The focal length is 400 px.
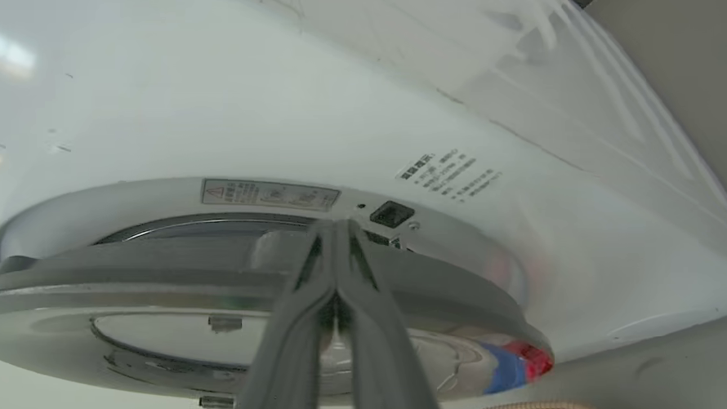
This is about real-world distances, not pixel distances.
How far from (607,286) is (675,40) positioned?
1.679 feet

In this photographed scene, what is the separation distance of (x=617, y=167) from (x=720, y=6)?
0.556m

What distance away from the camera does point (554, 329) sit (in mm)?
447

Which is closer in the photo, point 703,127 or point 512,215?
point 512,215

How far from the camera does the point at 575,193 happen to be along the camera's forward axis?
0.241 m

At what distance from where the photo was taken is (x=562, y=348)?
20.44 inches

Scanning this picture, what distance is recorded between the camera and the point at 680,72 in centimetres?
62.7

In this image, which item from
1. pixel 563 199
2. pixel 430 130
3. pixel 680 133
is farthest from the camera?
pixel 680 133

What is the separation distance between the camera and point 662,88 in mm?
642

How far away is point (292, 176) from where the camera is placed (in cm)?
21.1

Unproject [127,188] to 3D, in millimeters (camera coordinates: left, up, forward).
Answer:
(128, 9, 206)

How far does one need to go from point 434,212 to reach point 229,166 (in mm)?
122

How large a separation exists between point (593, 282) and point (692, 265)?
0.075m

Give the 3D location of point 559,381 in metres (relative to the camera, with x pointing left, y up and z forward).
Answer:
(-0.297, -0.270, 0.632)

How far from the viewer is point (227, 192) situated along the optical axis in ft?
0.703

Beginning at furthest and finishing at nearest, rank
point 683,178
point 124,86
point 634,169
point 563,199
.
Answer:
point 683,178
point 634,169
point 563,199
point 124,86

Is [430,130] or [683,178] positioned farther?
[683,178]

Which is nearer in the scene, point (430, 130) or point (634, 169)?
point (430, 130)

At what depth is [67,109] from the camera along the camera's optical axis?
0.167m

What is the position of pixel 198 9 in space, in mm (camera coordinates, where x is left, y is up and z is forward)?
(58, 69, 136)

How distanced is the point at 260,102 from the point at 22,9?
90mm

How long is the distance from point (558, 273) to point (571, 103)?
0.132 metres

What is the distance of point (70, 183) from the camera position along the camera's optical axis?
0.681ft
